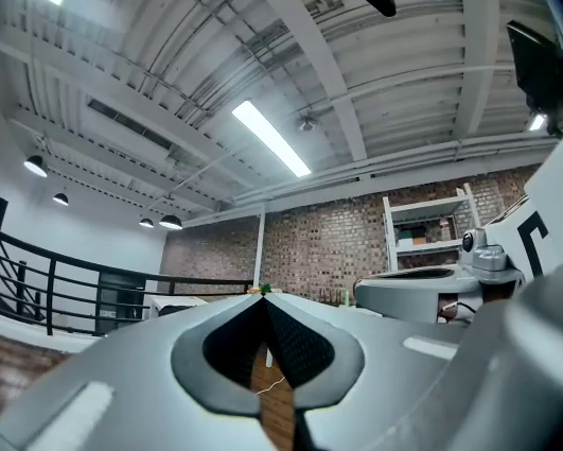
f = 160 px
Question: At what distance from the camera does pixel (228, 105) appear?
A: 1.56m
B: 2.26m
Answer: A

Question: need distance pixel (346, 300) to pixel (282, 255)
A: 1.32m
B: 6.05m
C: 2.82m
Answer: A

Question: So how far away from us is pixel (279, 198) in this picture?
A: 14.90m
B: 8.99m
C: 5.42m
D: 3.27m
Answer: D

